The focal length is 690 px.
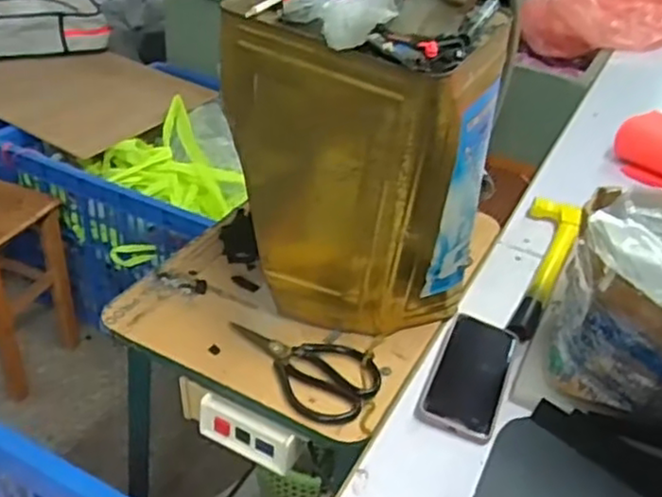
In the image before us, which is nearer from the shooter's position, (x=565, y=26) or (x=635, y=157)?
(x=635, y=157)

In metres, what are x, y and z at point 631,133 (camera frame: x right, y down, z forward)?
(0.546, -0.210, 1.253)

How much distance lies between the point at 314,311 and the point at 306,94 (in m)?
0.257

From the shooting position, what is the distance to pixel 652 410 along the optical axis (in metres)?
0.645

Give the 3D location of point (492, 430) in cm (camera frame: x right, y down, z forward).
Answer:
(15.9, 17.9, 68.2)

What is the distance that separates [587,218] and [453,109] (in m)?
0.191

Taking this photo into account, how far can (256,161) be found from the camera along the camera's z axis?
0.700 m

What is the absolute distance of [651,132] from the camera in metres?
1.222

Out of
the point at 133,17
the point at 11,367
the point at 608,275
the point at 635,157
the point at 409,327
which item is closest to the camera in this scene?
the point at 608,275

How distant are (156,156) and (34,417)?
0.624m

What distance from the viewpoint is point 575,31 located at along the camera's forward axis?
5.321 ft

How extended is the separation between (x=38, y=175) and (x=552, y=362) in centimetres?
120.4

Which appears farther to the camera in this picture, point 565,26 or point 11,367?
point 565,26

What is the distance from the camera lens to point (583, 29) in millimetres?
1613

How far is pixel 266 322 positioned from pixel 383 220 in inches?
7.55

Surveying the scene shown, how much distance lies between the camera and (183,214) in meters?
1.371

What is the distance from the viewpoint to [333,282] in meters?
0.744

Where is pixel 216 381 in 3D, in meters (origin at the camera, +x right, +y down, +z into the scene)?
(-0.118, 0.137, 0.710)

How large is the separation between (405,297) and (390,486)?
20.9 centimetres

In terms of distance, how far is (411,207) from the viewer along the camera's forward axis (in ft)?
2.182

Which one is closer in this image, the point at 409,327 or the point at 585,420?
the point at 585,420

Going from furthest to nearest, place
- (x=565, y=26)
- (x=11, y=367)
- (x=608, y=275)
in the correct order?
1. (x=565, y=26)
2. (x=11, y=367)
3. (x=608, y=275)

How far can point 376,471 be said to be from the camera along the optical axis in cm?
64.0
